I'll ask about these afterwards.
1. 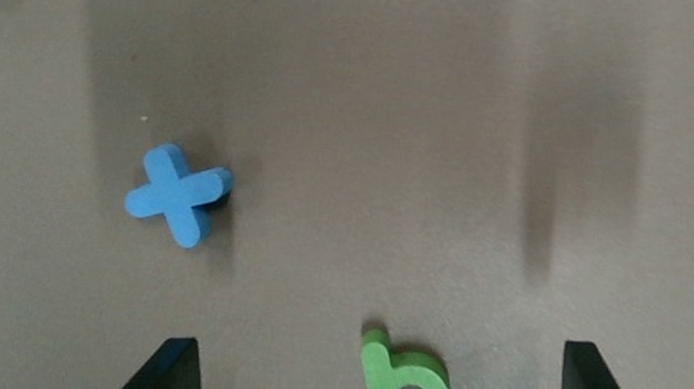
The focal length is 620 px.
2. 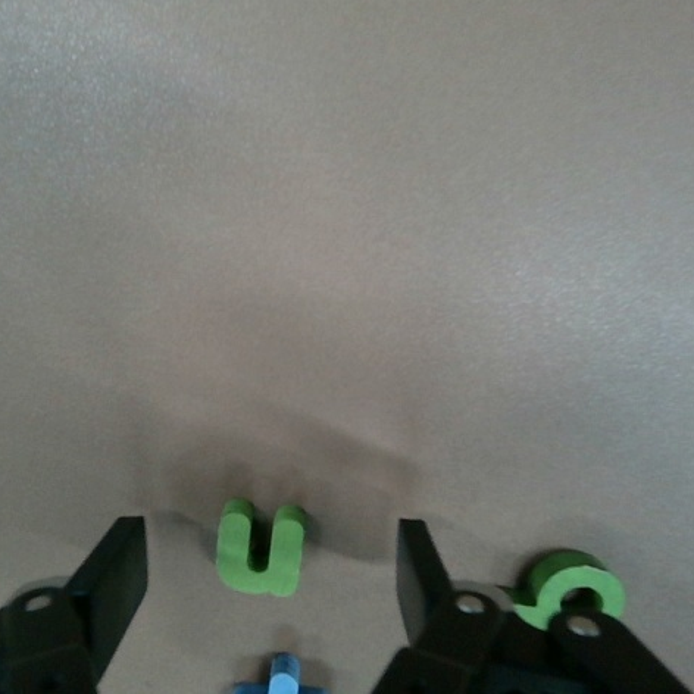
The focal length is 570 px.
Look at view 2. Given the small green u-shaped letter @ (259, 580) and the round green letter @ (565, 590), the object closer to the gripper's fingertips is the small green u-shaped letter.
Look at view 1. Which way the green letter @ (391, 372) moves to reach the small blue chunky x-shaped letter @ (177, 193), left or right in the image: left.
